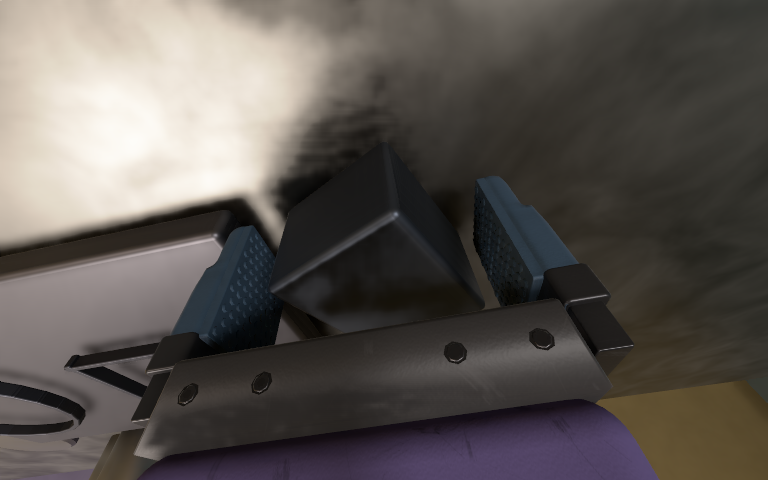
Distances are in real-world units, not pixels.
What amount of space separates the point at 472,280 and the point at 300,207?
83 millimetres

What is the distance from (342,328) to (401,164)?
7.5 centimetres

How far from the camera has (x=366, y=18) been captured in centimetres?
9.0

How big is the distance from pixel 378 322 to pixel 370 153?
71 millimetres

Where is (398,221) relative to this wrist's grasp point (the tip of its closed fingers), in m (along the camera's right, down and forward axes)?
(0.011, -0.003, -0.047)

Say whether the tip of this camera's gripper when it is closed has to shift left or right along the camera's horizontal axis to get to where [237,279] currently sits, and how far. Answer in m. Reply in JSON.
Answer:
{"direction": "left", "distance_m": 0.048}

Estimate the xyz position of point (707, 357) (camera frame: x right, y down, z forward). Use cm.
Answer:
(36.4, 13.2, 31.8)

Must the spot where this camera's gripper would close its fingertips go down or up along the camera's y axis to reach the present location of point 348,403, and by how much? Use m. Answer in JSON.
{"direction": "down", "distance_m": 0.035}

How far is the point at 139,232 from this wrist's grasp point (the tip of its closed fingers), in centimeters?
10.9

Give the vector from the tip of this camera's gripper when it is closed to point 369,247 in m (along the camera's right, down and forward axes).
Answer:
(0.002, 0.005, -0.040)

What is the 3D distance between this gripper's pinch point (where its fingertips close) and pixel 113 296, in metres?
0.136

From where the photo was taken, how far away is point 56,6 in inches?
3.29

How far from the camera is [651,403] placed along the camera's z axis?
7.159ft

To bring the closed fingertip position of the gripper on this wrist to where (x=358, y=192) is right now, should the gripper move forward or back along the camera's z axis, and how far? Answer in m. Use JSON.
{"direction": "back", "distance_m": 0.029}

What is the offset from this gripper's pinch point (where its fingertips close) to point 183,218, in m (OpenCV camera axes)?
(-0.090, -0.008, 0.004)

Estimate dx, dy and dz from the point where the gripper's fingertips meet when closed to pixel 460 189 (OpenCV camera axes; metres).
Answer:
(0.044, -0.022, 0.007)

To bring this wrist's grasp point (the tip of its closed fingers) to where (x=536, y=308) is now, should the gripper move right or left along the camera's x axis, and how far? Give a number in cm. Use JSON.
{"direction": "right", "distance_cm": 4.0}

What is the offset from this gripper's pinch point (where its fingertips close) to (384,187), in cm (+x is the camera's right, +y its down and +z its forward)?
(0.6, -1.5, -3.8)

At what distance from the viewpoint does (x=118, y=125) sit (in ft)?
0.352

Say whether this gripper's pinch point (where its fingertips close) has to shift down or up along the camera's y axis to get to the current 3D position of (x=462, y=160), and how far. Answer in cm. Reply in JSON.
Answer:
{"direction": "up", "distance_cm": 3.3}
